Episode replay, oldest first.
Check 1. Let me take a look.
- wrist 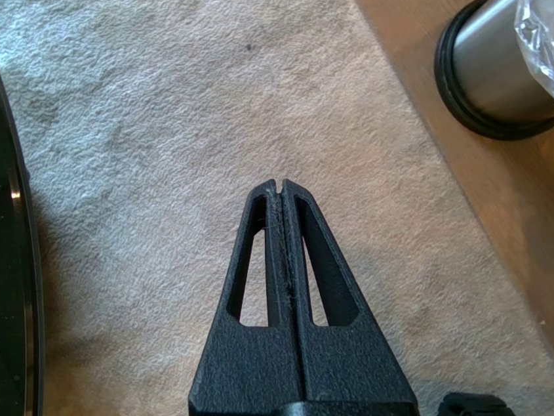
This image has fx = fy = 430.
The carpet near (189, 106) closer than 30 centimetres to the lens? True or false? False.
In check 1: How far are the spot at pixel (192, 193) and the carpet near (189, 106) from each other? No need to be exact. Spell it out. Fourteen centimetres.
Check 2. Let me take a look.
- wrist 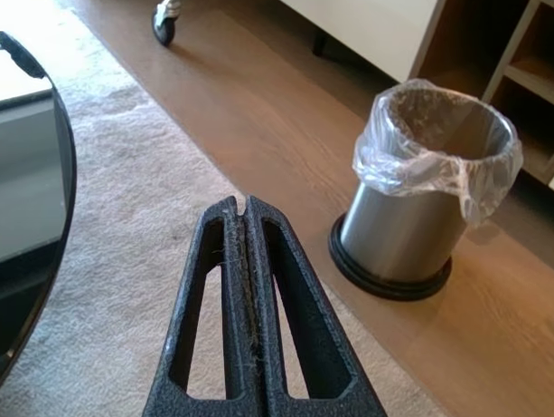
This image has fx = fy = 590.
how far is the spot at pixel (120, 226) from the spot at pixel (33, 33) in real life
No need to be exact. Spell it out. Seventy-eight centimetres.
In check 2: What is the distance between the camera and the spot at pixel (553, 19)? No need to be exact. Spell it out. One hundred nineteen centimetres.
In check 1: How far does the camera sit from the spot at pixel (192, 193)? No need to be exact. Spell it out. Sixty-five centimetres.
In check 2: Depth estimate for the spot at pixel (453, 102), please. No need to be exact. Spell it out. One hundred five centimetres.
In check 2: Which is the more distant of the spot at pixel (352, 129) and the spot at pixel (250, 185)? The spot at pixel (352, 129).
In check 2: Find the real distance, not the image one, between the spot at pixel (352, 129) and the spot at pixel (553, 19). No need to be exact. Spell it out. Forty-six centimetres.
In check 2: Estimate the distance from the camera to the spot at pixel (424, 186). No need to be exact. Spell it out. Eighty-six centimetres.
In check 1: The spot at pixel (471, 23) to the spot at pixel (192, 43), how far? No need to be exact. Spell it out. Forty-two centimetres.
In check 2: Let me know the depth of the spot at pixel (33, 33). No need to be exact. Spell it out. One hundred fifty-seven centimetres.
